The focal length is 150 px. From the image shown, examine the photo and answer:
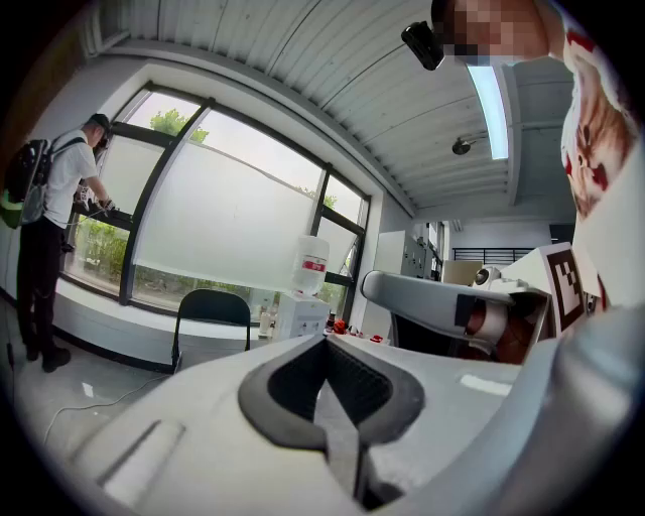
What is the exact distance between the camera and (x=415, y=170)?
192.7 centimetres

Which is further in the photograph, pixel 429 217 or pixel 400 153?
pixel 429 217

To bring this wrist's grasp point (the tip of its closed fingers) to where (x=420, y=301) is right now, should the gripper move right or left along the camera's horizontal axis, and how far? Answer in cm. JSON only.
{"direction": "right", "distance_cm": 4.8}

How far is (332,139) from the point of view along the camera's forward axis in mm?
1570

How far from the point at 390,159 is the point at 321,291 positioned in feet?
7.056

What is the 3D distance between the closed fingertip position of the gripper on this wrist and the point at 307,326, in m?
0.987

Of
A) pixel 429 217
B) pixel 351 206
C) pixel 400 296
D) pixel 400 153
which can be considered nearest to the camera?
pixel 400 296

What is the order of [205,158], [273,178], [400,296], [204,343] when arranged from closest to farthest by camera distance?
[400,296]
[204,343]
[205,158]
[273,178]

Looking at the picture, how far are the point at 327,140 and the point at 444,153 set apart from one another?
1539 mm

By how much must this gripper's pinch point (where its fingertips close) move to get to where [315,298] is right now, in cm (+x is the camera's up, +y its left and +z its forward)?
(-24.1, 7.0, 98.6)

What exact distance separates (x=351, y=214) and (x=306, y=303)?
173.9 centimetres

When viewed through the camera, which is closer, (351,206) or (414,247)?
(414,247)

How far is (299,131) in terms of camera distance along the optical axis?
1.423 m

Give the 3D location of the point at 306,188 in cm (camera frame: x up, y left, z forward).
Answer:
(88.2, 22.1, 180.5)

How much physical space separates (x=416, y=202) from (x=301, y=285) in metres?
2.899

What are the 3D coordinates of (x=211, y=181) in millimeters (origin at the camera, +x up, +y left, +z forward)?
(730, 1069, 1151)

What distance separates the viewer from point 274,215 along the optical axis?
5.142 ft

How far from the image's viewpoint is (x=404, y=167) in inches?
76.49

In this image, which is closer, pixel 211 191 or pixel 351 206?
pixel 211 191

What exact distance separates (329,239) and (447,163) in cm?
201.9

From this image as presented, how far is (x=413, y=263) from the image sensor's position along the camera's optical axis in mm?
1926

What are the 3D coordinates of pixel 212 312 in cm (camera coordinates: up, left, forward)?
(-32.3, 67.1, 76.1)

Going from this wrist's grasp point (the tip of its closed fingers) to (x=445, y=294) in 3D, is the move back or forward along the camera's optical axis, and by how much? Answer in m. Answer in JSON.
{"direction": "back", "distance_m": 0.039}

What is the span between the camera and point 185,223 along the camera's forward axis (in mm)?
1051

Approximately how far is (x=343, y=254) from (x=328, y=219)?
1.843 feet

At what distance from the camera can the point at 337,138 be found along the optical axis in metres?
1.548

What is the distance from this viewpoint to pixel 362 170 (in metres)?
1.917
